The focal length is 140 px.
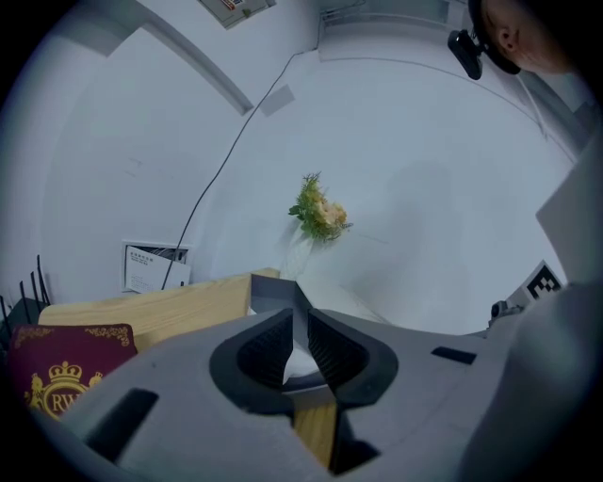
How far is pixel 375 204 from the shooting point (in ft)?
1.383

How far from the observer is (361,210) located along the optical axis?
0.436 metres

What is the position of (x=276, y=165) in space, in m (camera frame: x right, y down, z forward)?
(-0.107, -0.322, 0.560)

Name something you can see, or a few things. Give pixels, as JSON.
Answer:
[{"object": "white paper", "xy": [301, 364]}]

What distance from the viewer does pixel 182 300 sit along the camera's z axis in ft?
0.676

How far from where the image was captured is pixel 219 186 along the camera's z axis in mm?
633

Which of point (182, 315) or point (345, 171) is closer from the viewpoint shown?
point (182, 315)

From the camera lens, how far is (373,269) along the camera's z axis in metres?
0.408

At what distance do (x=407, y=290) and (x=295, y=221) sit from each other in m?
0.436

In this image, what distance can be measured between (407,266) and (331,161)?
0.445m

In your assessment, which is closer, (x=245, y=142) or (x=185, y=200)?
(x=185, y=200)

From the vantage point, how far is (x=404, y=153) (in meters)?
0.390

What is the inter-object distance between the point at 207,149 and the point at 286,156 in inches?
14.37

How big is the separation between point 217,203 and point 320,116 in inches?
25.43

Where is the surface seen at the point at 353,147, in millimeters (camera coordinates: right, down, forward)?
(194, -349, 458)

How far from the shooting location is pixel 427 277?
0.340m

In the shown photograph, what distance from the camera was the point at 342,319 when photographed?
0.086m

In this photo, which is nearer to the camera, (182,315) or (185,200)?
(182,315)
